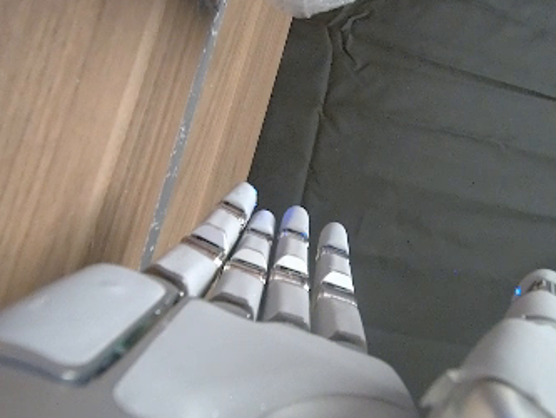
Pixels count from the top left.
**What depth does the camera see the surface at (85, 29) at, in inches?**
6.8 in

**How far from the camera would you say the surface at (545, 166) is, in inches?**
20.8 in

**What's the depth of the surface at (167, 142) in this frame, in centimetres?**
27.4 cm

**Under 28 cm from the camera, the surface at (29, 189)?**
Yes

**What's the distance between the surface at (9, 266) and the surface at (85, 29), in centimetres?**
9.6 cm

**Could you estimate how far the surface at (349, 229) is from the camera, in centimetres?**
53.5 cm

